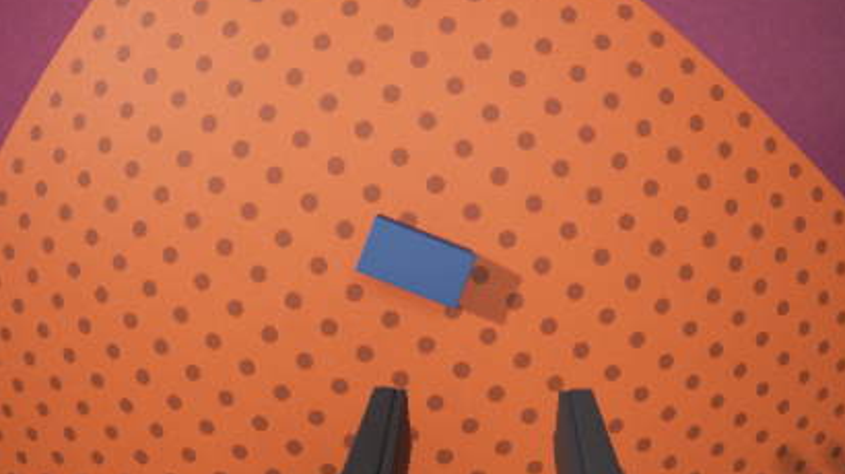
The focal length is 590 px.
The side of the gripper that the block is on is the left.
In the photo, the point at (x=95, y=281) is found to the left of the gripper.
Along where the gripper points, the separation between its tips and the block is 24.2 cm.
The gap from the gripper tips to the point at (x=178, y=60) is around 39.2 cm.
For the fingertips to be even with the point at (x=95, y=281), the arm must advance 25.0 cm.
